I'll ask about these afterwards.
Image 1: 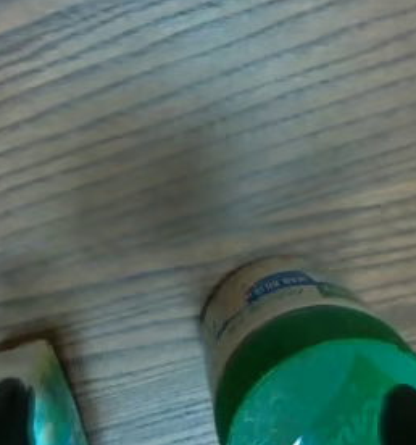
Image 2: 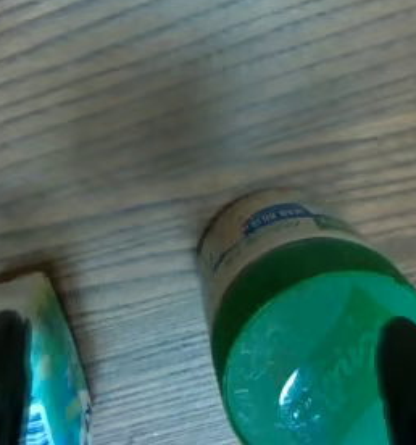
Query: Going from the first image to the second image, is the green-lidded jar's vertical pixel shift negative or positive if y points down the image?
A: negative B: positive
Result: A
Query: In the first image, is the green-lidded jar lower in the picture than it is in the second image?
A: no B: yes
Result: B
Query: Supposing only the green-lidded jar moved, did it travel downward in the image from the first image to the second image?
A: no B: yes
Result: A
